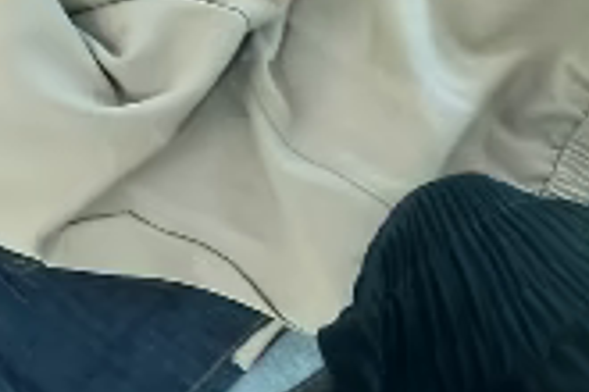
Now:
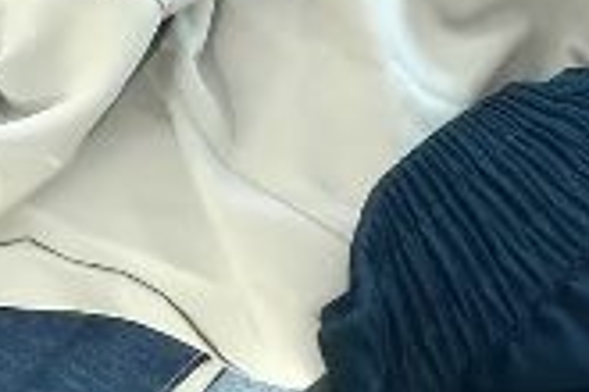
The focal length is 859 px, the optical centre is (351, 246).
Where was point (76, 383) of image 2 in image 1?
[154, 348]
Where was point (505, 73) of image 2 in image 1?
[512, 84]
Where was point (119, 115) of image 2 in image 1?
[207, 110]
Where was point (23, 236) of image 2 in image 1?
[126, 210]
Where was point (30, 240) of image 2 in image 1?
[130, 213]
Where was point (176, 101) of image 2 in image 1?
[252, 97]
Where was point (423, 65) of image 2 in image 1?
[447, 74]
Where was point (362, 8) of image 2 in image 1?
[399, 29]
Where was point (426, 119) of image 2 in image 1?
[449, 113]
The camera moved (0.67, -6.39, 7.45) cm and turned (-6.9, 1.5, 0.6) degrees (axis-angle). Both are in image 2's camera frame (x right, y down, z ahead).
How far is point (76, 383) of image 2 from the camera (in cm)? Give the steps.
In image 1: (154, 348)
Lens distortion: small
Corrected for the turn = (154, 348) rotated by (6.9, -1.5, -0.6) degrees = (132, 247)
Disparity in y = 247 - 383 = -136 px
Pixels from centre = 247 - 246 = 1 px
Depth = (focal length × move down - pixels from centre × move ahead) / disparity = (859 × (-6.39) - 1 × 7.45) / (-136) = (-5489.01 - 7.45) / (-136) = -5496.46 / (-136) = 40.4 cm
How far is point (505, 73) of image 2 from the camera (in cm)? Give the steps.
In image 1: (512, 84)
Lens distortion: small
Corrected for the turn = (512, 84) rotated by (6.9, -1.5, -0.6) degrees = (491, -27)
Disparity in y = -27 - 73 = -100 px
Pixels from centre = -27 - 246 = -273 px
Depth = (focal length × move down - pixels from centre × move ahead) / disparity = (859 × (-6.39) - (-273) × 7.45) / (-100) = (-5489.01 - (-2033.85)) / (-100) = -3455.16 / (-100) = 34.6 cm
